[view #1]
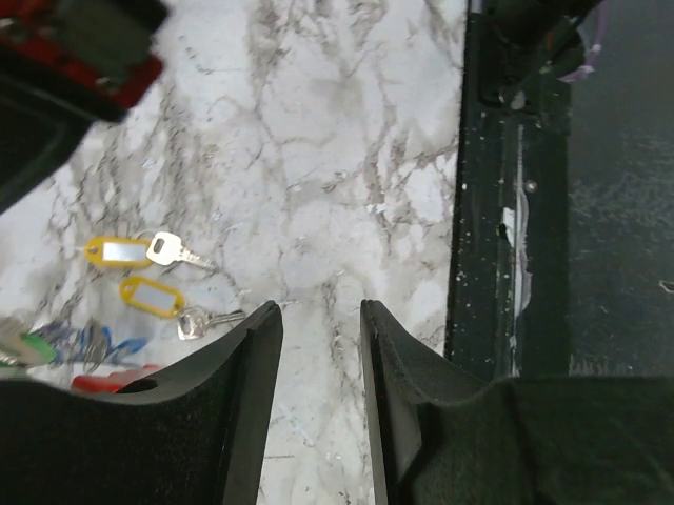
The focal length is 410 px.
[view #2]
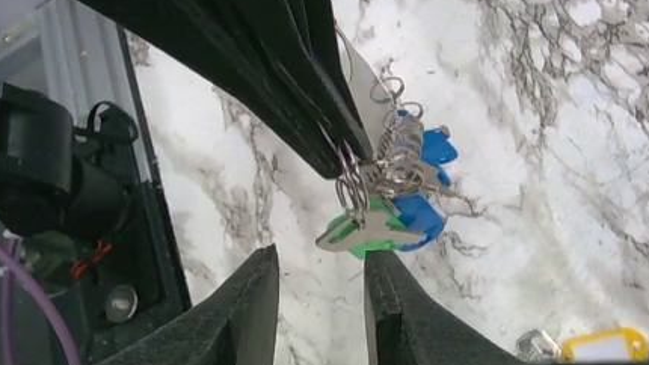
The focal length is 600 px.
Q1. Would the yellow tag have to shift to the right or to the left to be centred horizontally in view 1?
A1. Right

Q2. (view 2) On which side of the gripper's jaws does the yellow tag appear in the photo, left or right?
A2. Right

